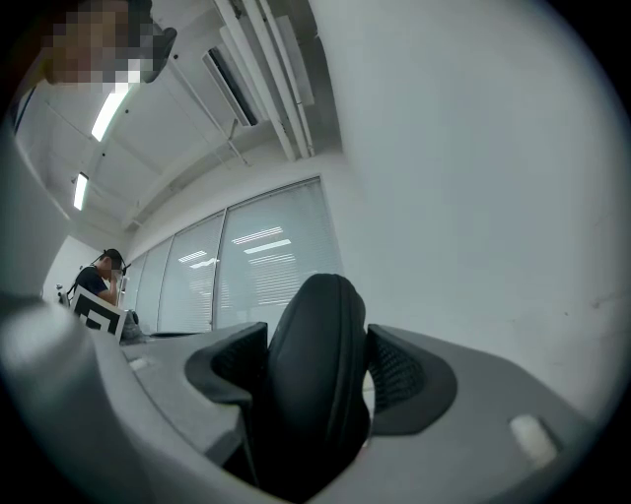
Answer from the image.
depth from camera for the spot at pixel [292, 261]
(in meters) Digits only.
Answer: 1.033
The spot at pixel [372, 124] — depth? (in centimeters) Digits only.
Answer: 48.2
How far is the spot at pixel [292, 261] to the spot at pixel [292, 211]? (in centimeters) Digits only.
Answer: 44.8
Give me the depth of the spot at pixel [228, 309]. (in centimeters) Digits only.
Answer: 101.2
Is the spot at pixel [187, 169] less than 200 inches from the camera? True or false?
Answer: true
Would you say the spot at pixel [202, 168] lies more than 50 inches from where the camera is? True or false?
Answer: true
